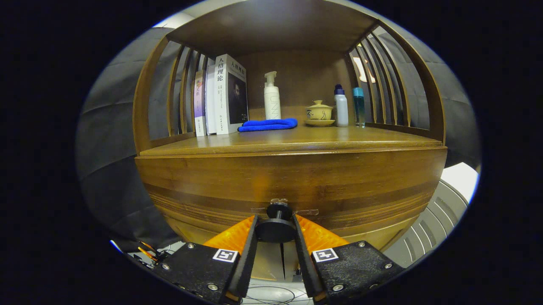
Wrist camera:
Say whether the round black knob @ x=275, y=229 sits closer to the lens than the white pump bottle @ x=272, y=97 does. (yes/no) yes
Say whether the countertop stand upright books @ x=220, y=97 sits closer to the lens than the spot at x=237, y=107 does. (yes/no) yes
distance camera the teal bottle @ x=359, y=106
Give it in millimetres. Around 333 millimetres.
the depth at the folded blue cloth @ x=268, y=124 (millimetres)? I'd say 333 millimetres.
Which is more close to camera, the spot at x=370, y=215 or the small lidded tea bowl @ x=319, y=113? Pretty sure it's the spot at x=370, y=215.
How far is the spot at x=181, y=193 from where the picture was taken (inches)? The spot at x=181, y=193 sits about 6.8 inches away.
